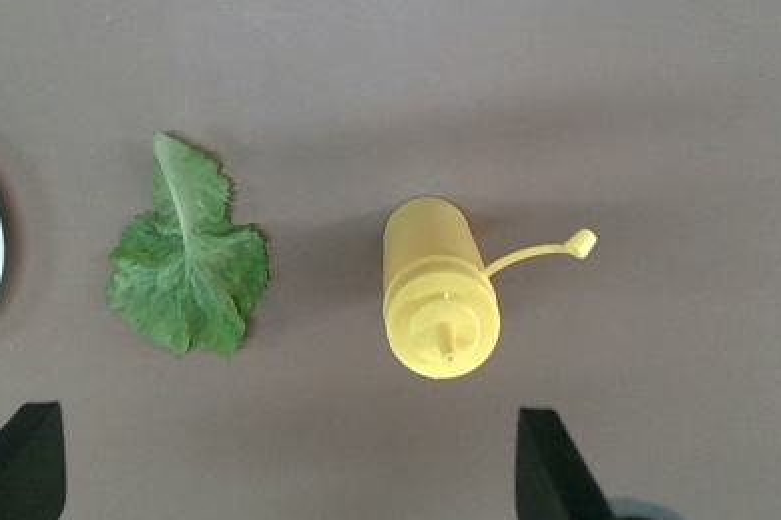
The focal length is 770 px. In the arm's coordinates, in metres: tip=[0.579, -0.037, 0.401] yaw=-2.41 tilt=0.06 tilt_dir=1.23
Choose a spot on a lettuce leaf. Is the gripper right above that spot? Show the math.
Lettuce leaf: pixel (188, 260)
Going straight down, the gripper lands at: (359, 148)
Offset right in the image ≈ -0.127 m
Offset up in the image ≈ -0.080 m
Image right, in the arm's axes = (cos(yaw), sin(yaw)) = (cos(-2.41), sin(-2.41)) = (-0.744, -0.668)
Image up, in the arm's axes = (-sin(yaw), cos(yaw)) = (0.668, -0.744)
Move = offset right · image right + offset up · image up = -0.127 · (-0.744, -0.668) + (-0.080) · (0.668, -0.744) = (0.041, 0.144) m
Target = tip + move = (0.579, -0.037) + (0.041, 0.144) = (0.620, 0.107) m
Length of the move = √(0.041² + 0.144²) = 0.150 m
Lined up (within 0.02 m)? 0.150 ≥ 0.02, so no
